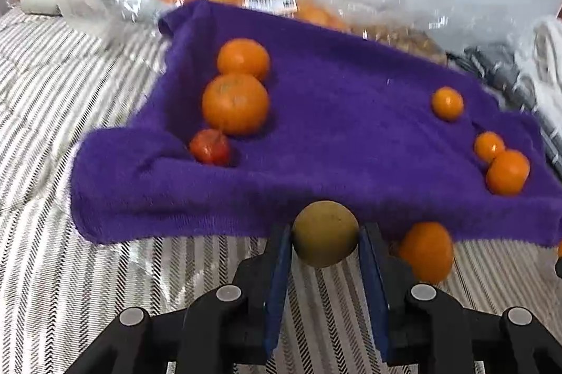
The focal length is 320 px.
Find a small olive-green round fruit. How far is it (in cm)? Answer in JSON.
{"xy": [324, 229], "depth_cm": 11.9}
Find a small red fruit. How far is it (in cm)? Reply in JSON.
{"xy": [208, 146], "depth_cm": 15.7}
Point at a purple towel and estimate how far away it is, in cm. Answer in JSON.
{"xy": [351, 132], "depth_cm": 24.3}
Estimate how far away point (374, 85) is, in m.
0.316
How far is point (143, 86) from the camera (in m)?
0.204
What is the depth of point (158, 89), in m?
0.154
